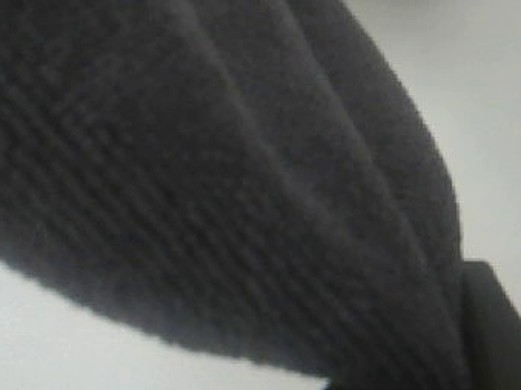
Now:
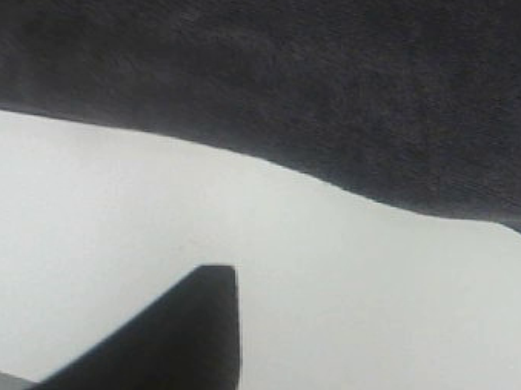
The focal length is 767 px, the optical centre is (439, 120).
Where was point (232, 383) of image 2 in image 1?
on the gripper
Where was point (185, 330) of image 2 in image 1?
on the gripper
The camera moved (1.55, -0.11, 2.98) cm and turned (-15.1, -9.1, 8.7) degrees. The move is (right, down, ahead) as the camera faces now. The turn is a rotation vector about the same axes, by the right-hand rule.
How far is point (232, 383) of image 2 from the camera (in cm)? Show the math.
In image 1: it moves with the camera, so can't triangulate
Estimated depth: about 11.7 cm
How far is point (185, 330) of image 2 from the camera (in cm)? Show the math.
In image 1: it moves with the camera, so can't triangulate
Estimated depth: about 9.6 cm
